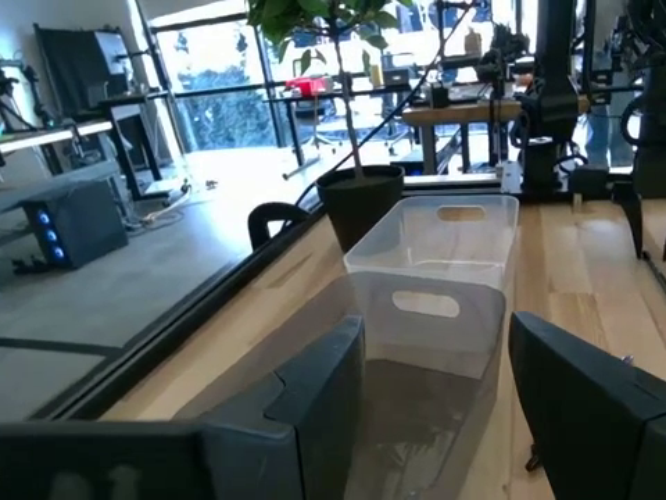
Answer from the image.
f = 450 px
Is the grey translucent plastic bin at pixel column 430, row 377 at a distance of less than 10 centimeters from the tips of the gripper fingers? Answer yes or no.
No.
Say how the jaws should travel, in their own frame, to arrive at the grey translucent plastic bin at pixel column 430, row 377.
2.0 centimeters to the right; 16.4 centimeters down; 21.5 centimeters forward.
